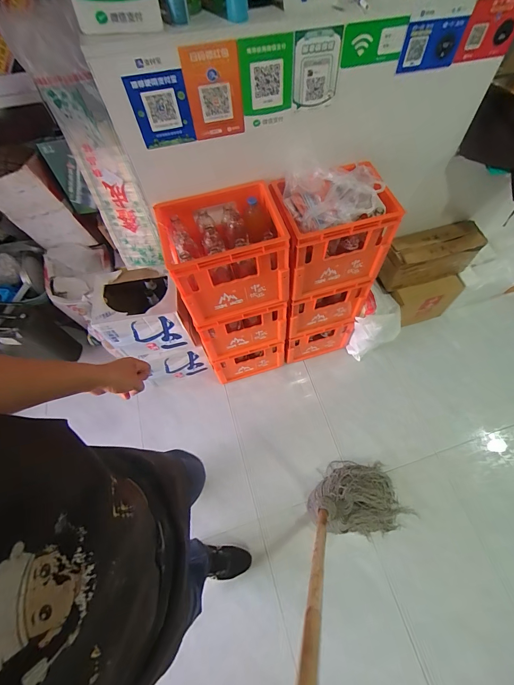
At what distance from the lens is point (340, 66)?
70.7cm

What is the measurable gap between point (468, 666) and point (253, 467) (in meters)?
0.970

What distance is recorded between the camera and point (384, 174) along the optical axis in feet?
3.467

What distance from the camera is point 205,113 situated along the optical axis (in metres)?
0.725

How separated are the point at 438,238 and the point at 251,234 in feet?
2.912

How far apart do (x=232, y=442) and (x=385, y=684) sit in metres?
0.993

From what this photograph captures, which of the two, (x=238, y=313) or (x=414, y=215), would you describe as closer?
(x=238, y=313)

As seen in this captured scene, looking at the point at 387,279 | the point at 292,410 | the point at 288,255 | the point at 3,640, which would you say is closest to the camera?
the point at 3,640

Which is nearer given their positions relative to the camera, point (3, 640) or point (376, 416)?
point (3, 640)

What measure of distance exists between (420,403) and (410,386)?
8.9 centimetres

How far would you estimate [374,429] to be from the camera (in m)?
1.397

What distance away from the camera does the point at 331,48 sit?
67.3cm

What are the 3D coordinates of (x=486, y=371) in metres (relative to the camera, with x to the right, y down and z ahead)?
(1.165, 0.147, 1.524)

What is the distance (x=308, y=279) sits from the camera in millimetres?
1002

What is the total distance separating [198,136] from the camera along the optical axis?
0.760 m

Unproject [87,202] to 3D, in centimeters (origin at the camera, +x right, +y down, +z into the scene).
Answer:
(-66.5, -56.6, 133.8)

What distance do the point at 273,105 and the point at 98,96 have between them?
2.089ft

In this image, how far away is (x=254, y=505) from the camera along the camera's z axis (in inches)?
52.57

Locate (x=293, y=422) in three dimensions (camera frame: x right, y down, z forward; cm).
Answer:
(18.3, 36.5, 147.8)

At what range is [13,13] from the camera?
34.81 inches

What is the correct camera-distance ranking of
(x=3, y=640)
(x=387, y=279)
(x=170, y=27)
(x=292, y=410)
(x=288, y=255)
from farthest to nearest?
1. (x=292, y=410)
2. (x=387, y=279)
3. (x=288, y=255)
4. (x=170, y=27)
5. (x=3, y=640)

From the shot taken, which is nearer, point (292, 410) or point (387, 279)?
point (387, 279)

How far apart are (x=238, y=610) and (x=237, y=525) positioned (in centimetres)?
25.7
